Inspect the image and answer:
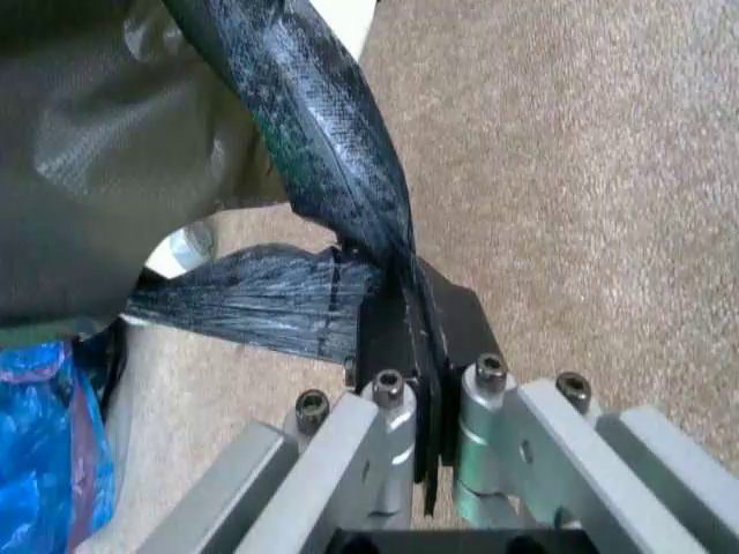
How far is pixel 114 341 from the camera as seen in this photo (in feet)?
2.016

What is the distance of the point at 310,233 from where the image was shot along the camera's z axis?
1.435 feet

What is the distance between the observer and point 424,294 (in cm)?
11.9

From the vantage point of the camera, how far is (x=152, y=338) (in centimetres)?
59.6

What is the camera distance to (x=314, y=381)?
378 millimetres

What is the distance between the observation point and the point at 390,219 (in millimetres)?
129

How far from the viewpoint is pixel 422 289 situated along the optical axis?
0.396 feet

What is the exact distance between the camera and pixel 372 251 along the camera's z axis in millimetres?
134
